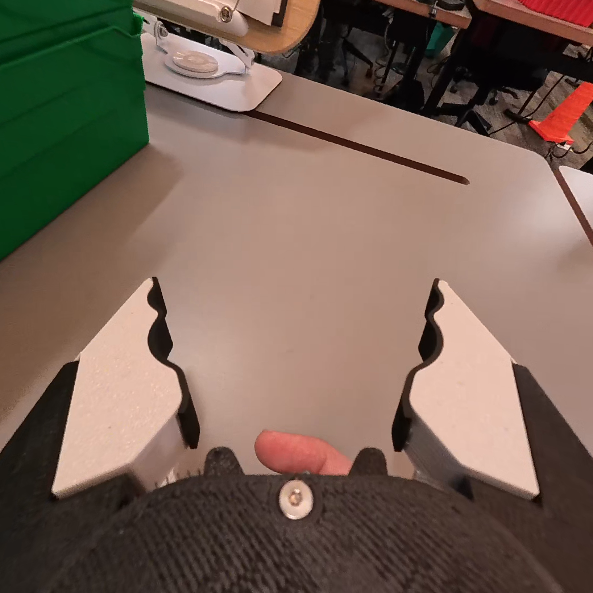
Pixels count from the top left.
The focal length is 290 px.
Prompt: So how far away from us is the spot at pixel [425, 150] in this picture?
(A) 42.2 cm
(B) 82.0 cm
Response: A

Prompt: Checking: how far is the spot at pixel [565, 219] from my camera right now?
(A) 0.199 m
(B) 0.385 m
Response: B

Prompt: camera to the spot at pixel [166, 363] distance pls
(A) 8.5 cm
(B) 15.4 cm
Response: A

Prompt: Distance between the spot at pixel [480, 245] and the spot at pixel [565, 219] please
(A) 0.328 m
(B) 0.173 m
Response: B

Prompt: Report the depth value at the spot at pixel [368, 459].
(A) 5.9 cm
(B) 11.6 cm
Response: A

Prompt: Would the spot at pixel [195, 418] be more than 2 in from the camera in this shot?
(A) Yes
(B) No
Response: A

